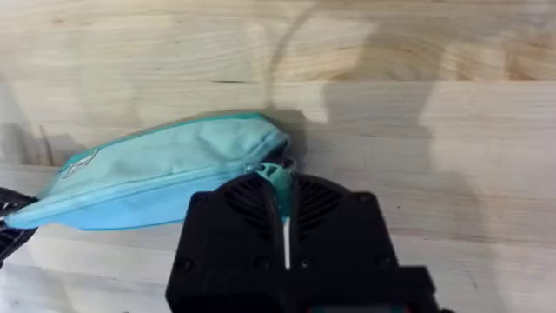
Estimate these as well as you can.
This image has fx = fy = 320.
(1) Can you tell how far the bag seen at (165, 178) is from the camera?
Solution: Depth: 9.3 in.
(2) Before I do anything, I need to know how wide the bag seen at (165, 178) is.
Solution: Probably around 3.1 in.
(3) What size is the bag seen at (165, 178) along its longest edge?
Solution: I'd guess 9.0 in.
